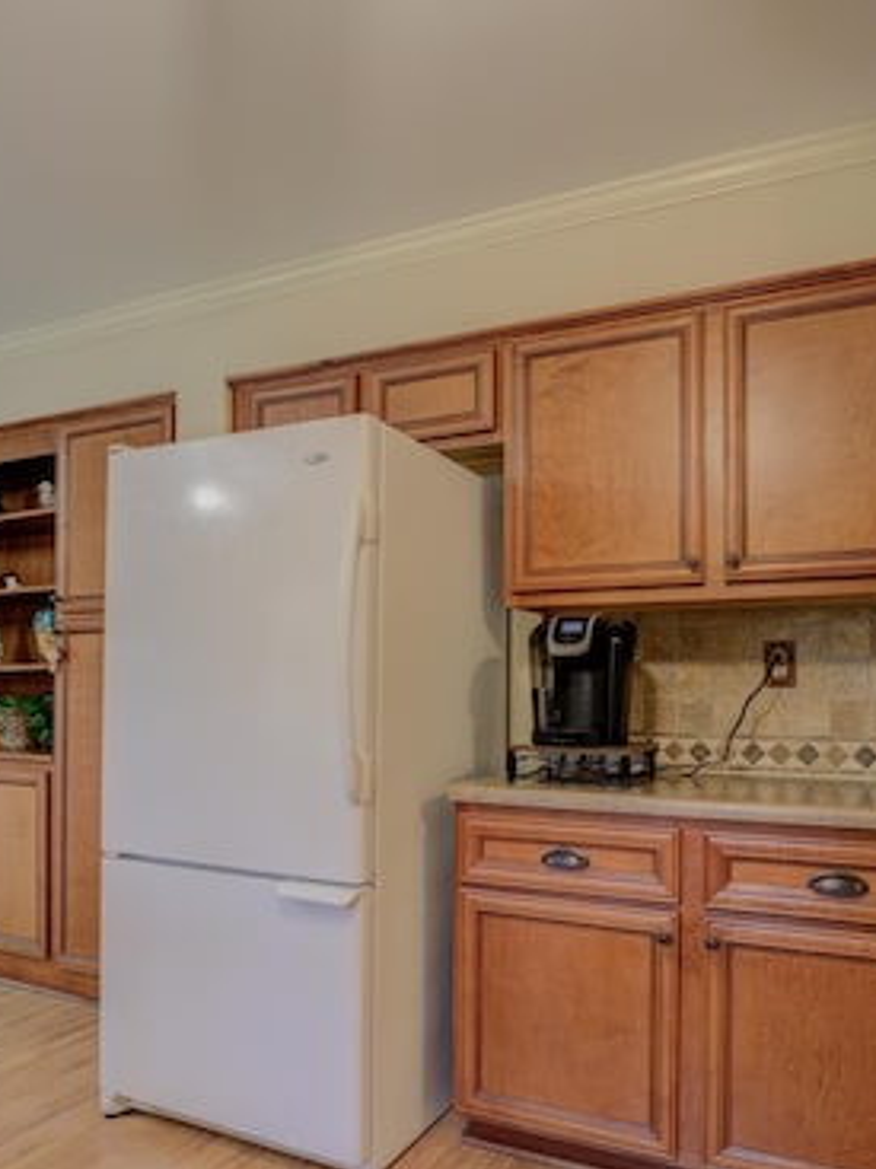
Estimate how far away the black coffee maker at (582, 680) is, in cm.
211.7
